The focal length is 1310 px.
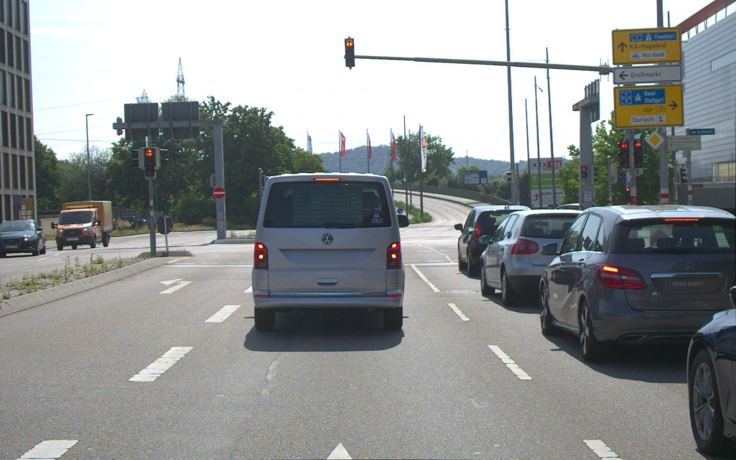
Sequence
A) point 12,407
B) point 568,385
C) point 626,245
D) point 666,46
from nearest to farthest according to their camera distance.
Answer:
1. point 12,407
2. point 568,385
3. point 626,245
4. point 666,46

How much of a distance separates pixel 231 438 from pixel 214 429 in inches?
17.7

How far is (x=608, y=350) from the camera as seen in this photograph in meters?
12.9

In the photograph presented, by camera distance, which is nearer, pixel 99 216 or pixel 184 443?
pixel 184 443

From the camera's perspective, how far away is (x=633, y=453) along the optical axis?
8.23 meters

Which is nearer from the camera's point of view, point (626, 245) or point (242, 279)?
point (626, 245)

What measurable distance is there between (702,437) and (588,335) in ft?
17.5

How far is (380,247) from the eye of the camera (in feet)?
51.5

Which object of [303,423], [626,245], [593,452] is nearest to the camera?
[593,452]

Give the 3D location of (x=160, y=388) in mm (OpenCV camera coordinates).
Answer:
(-1740, 1379, 11166)

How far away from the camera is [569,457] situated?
810cm

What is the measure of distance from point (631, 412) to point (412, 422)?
171 centimetres

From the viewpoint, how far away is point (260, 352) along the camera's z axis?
1411cm

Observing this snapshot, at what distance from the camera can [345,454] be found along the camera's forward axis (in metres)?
8.20

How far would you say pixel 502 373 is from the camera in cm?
1220

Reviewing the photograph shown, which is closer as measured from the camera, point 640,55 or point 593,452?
point 593,452

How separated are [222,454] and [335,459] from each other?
0.76 m

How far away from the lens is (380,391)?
1111 cm

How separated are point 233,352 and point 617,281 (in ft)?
13.7

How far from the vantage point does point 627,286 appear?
41.2 ft

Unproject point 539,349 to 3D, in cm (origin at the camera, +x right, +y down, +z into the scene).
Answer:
(191, 135, 1443)

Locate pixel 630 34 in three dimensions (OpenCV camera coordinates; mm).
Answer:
(7608, -5450, 37740)

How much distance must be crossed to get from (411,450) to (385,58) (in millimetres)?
30406
